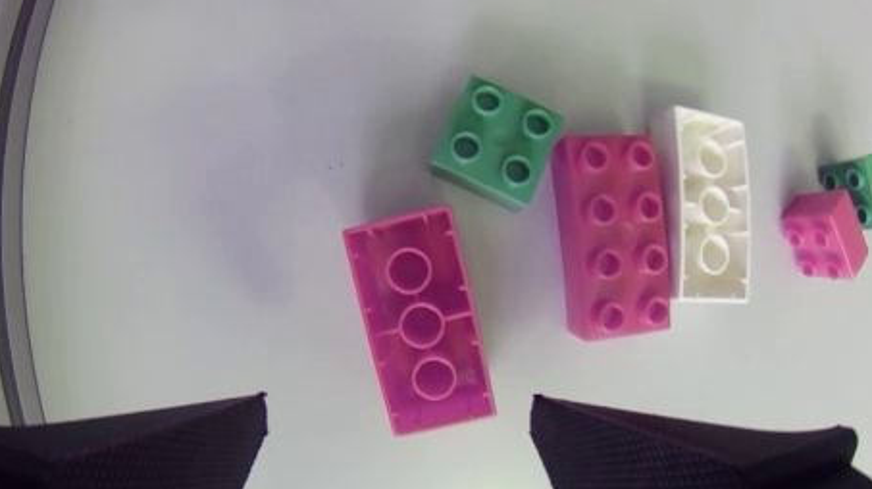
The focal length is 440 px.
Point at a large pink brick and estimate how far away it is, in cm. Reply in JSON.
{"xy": [410, 283], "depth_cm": 12.4}
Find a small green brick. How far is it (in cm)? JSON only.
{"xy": [501, 135], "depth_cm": 12.0}
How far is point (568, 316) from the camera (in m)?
0.14
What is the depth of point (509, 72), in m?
0.14
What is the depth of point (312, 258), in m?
0.15
